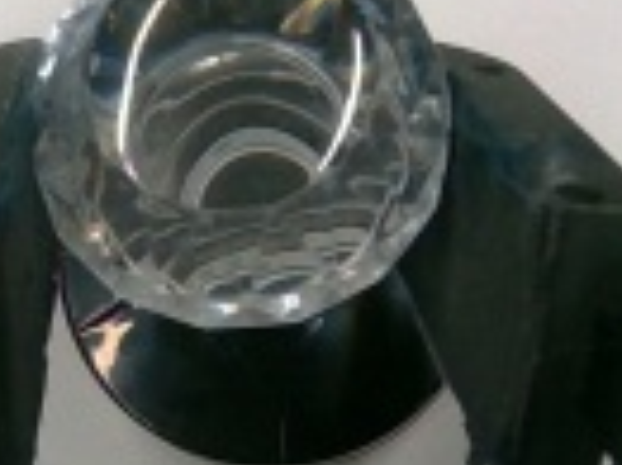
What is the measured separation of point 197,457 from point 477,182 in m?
0.060

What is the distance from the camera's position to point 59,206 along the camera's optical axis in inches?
3.69

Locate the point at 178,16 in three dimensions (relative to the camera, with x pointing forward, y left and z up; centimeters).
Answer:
(9.8, 1.3, 2.1)

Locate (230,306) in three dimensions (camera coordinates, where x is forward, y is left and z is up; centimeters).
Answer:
(9.4, 0.8, -0.7)

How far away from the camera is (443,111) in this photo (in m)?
0.097

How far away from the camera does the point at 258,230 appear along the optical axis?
0.307ft

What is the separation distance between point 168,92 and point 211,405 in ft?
0.148

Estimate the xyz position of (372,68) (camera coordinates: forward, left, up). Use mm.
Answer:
(97, -5, 15)

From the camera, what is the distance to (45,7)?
15.4 cm

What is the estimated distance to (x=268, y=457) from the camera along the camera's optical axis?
0.127 meters

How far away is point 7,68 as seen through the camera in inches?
3.98

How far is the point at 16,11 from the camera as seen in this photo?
0.154m

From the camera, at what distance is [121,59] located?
97 millimetres

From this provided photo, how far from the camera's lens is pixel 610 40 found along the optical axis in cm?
15.2
